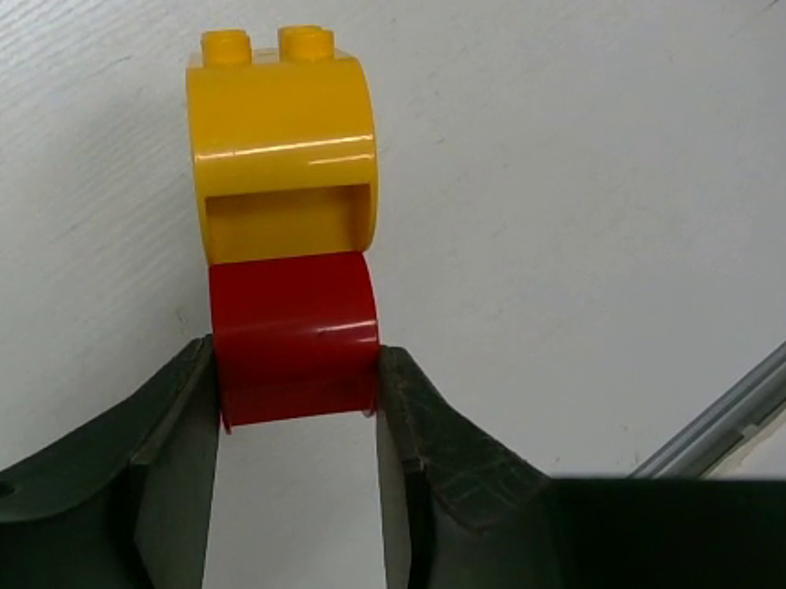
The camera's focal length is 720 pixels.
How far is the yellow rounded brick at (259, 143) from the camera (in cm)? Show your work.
Actual span ≈ 3.1 cm
Edges: (191, 150), (374, 133)
Span in pixels = √((374 − 191)² + (150 − 133)²) = 184 px
Distance from the camera = focal length × actual span ÷ span in pixels = 720 × 3.1 ÷ 184 = 12.1 cm
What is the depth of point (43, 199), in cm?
25.3
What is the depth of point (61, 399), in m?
0.268
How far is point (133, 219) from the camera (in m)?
0.264
